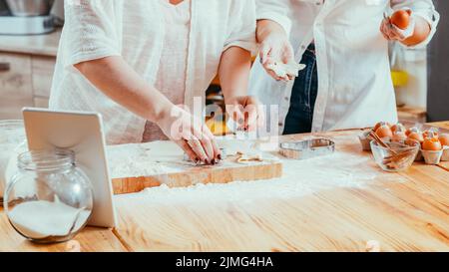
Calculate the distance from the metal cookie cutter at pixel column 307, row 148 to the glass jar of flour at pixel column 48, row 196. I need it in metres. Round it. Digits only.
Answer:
0.7
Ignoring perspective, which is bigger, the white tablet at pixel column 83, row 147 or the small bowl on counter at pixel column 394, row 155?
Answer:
white tablet
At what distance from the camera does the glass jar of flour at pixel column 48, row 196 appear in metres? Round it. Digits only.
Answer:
1.7
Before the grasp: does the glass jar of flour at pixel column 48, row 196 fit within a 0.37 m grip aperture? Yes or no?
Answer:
yes
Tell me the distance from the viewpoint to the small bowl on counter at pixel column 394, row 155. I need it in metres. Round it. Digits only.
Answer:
2.1
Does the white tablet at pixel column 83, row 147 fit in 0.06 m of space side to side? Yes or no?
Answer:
no
